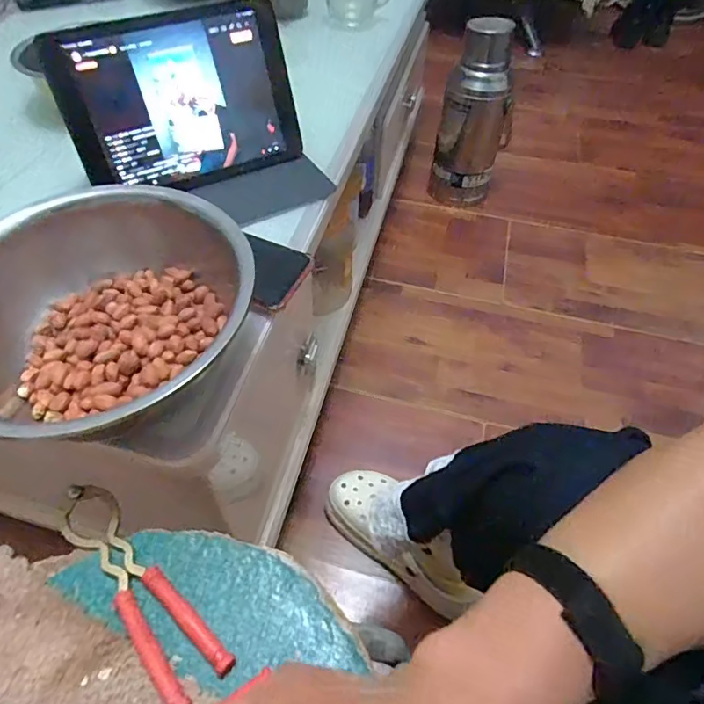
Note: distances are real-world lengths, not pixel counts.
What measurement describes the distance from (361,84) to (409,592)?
0.959 metres

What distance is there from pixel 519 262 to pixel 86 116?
38.02 inches

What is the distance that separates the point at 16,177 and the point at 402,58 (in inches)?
41.87

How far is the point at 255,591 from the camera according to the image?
324mm

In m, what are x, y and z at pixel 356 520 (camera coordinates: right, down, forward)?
(0.005, 0.240, 0.745)

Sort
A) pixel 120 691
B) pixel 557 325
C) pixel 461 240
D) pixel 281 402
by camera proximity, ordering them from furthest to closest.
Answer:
pixel 461 240, pixel 557 325, pixel 281 402, pixel 120 691

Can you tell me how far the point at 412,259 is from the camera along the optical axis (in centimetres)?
117.2

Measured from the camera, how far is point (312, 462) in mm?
844

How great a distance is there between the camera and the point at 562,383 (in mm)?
962

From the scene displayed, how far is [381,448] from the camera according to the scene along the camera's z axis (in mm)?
875

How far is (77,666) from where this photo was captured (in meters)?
0.293

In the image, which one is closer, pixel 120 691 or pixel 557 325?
pixel 120 691

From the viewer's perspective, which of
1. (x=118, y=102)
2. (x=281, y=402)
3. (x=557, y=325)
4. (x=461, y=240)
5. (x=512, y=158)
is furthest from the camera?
(x=512, y=158)

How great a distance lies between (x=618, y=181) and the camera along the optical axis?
57.60 inches

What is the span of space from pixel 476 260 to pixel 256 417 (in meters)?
0.637

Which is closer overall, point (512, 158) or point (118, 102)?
point (118, 102)

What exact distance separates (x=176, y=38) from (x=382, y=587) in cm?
73.9

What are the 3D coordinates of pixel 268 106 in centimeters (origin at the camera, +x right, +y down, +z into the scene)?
(-9.7, -28.4, 55.9)

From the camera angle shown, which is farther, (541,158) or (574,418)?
(541,158)

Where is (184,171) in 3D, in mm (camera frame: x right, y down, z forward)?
(-188, -202, 541)

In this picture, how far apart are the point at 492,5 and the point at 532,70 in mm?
289

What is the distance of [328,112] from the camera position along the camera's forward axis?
1.105 metres

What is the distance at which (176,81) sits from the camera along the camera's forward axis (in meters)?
0.501
